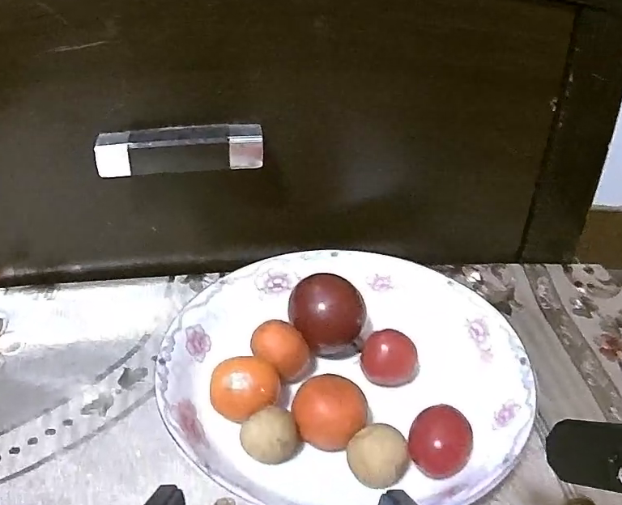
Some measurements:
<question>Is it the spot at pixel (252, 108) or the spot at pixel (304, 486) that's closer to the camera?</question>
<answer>The spot at pixel (304, 486)</answer>
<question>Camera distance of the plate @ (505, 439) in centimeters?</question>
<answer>About 25.2 centimeters</answer>
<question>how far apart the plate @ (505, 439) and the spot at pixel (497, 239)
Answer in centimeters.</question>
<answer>About 17.6 centimeters</answer>
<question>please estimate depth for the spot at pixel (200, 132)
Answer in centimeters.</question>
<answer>About 31.8 centimeters</answer>
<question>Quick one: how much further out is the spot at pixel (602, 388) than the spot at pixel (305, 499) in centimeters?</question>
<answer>About 7.5 centimeters</answer>
